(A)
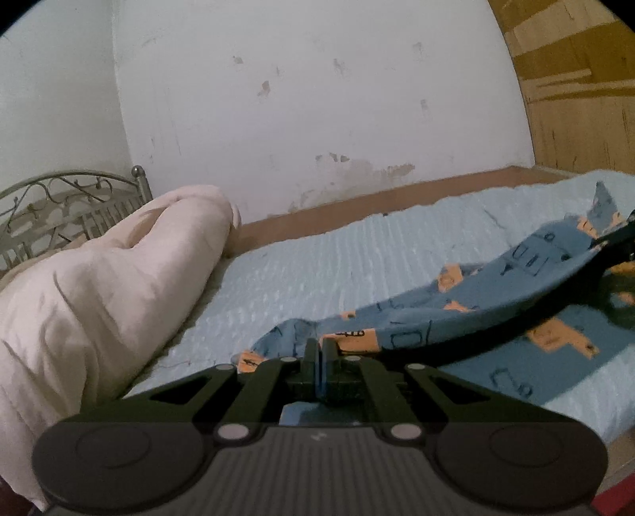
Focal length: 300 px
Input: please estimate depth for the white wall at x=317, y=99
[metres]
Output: Estimated at 1.293 m.
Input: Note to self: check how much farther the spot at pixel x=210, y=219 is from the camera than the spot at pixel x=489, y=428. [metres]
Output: 0.634 m, approximately.
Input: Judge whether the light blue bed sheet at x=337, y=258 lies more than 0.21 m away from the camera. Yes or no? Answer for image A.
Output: yes
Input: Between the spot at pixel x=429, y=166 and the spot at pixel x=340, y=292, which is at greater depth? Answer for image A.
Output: The spot at pixel x=429, y=166.
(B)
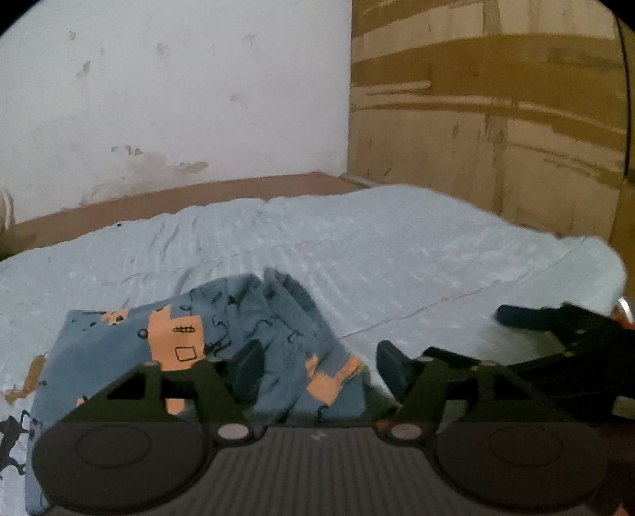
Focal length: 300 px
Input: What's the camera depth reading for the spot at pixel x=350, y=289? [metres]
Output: Maybe 0.298 m.
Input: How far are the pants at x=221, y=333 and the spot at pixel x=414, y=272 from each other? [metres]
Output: Around 0.237 m, point to point.
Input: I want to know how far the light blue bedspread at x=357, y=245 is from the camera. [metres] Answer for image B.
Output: I'd say 0.412 m.
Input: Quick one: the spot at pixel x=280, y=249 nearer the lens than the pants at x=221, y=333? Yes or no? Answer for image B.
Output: no
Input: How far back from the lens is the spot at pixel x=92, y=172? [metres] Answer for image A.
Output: The depth is 1.135 m.
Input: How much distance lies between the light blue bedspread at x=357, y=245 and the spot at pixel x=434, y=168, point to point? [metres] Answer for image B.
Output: roughly 0.724 m
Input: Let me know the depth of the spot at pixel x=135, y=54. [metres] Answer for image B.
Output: About 0.860 m.
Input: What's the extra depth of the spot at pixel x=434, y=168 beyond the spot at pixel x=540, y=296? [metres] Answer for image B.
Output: Just about 0.668 m.
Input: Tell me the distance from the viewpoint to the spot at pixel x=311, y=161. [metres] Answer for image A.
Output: The camera is 1.433 m from the spot at pixel x=311, y=161.
